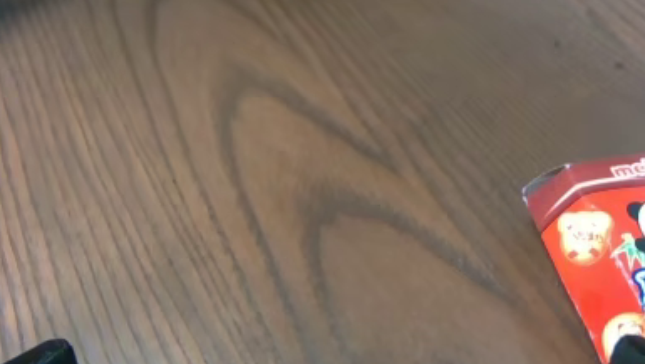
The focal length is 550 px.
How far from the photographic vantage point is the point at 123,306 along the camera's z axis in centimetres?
22.3

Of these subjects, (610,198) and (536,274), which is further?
(536,274)

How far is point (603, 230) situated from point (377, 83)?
14.8 centimetres

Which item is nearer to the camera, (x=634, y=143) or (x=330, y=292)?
(x=330, y=292)

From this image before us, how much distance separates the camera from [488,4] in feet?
1.157

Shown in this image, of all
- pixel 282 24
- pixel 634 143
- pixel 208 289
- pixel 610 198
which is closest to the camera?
pixel 610 198

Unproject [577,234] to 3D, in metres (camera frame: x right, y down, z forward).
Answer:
(0.099, 0.020, 0.207)

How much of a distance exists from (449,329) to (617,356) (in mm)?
131

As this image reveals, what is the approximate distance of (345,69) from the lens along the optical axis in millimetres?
312

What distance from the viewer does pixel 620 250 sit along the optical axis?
0.636 feet

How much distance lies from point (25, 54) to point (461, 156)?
252 mm

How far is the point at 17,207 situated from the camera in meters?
0.251

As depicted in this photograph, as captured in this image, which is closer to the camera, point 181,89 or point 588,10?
point 181,89

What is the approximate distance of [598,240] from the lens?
7.86 inches

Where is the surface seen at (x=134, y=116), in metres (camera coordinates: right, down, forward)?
(-0.098, -0.034, 0.287)

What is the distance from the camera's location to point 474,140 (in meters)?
0.281

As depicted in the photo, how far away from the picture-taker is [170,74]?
0.307 meters

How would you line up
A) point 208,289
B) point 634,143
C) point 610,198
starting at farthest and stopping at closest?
1. point 634,143
2. point 208,289
3. point 610,198

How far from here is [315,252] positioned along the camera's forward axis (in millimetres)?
239

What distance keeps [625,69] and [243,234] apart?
244mm

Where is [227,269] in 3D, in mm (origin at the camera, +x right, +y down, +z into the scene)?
(-41, 37, 234)

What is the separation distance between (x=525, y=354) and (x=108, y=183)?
20.0 centimetres

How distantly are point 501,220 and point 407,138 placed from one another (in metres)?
0.064
